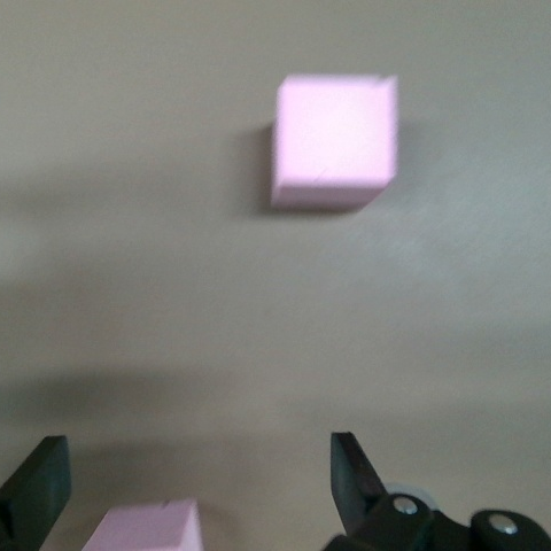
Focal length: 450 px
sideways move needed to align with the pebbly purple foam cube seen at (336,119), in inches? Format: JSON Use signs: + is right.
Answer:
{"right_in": 3}
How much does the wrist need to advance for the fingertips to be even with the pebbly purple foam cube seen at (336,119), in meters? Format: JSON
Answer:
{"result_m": 0.10}
